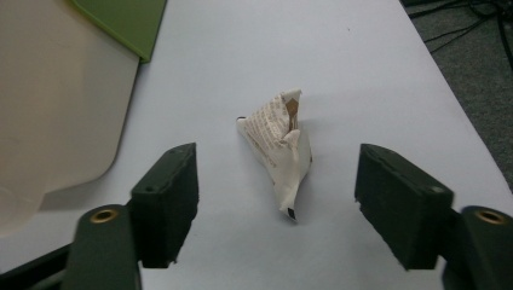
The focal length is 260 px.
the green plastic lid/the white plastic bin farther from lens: the green plastic lid
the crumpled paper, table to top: 29 mm
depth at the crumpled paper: 114 mm
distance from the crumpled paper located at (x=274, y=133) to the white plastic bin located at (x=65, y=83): 102 mm
